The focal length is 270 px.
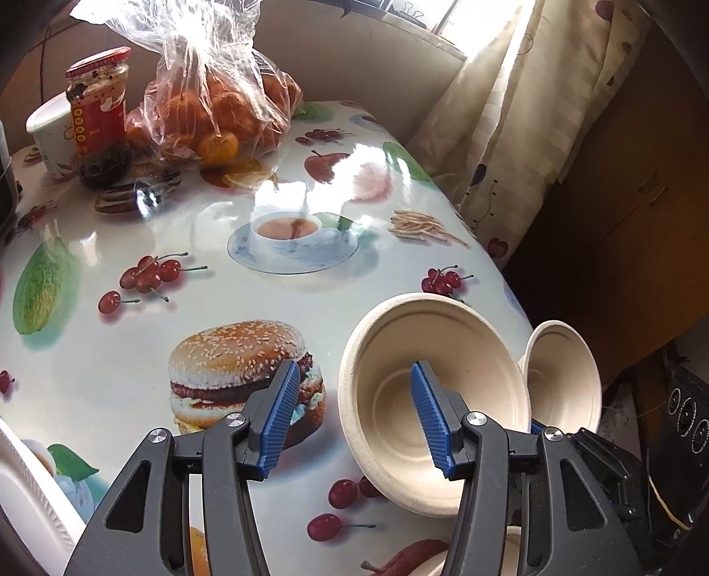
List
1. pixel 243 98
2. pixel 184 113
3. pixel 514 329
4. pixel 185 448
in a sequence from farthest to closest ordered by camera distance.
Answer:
1. pixel 514 329
2. pixel 243 98
3. pixel 184 113
4. pixel 185 448

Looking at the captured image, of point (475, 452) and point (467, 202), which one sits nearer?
point (475, 452)

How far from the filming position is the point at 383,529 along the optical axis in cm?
12.4

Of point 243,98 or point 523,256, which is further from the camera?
point 523,256

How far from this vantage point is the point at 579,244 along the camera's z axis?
2.053ft

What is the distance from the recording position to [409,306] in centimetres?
15.7

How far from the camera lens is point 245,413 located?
8.2 cm

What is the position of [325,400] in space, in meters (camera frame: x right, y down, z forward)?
(-0.016, 0.063, 0.159)

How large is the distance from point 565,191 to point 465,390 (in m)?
0.857

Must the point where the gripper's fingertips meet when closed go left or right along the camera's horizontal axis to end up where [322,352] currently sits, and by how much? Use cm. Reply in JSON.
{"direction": "left", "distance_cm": 2.0}

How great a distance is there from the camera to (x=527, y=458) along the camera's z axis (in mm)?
61

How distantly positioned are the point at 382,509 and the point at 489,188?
1.541 feet

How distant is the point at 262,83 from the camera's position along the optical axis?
0.717ft

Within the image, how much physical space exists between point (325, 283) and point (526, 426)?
173 millimetres

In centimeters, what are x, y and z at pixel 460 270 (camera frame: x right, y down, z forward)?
(11.1, -2.8, 26.4)

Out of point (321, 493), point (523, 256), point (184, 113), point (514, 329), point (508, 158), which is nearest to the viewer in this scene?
point (321, 493)

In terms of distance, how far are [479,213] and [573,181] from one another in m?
0.549

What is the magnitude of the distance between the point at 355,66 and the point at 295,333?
50.3 centimetres

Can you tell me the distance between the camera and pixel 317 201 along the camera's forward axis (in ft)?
0.817

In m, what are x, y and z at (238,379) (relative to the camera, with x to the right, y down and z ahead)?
(-0.068, 0.048, 0.146)

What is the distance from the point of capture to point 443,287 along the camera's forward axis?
0.246 metres

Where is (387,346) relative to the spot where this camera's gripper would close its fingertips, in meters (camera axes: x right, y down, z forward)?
(0.021, -0.006, 0.029)

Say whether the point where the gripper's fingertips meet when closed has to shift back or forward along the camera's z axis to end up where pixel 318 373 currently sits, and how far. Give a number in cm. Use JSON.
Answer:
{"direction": "forward", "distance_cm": 3.5}

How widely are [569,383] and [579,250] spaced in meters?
0.690

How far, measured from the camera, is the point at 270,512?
4.36 inches

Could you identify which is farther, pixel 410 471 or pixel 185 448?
pixel 410 471

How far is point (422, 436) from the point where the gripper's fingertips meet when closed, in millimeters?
77
